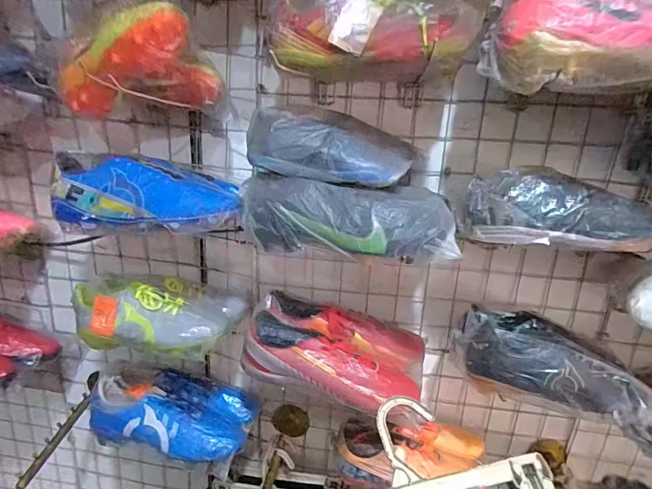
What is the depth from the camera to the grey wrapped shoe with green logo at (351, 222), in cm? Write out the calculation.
Edge pixels: (243, 211), (456, 228)
Real size across the view ≈ 28.5 cm
Apparent size = √((456 - 243)² + (228 - 211)²) = 214 px
Focal length ≈ 420 px
Depth = focal length · real size / apparent size = 420 · 28.5 / 214 = 55.9 cm
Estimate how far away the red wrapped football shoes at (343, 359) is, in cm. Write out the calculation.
Edge pixels: (249, 324), (420, 385)
Real size across the view ≈ 28.0 cm
Apparent size = √((420 - 249)² + (385 - 324)²) = 182 px
Depth = focal length · real size / apparent size = 420 · 28.0 / 182 = 64.6 cm
